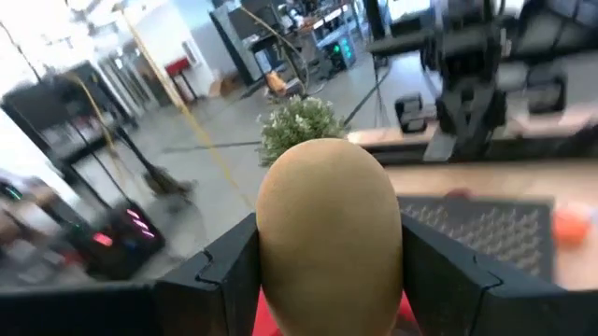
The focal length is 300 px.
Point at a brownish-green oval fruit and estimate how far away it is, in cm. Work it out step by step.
Pixel: (329, 238)
Edge pixels: (259, 237), (402, 237)
Apparent size = 402 − 259 = 143 px
Actual size ≈ 4.3 cm
Distance = focal length × actual size / apparent size = 300 × 4.3 / 143 = 9.0 cm
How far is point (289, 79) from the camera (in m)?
5.020
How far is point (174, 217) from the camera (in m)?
2.850
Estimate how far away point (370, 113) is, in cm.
325.5
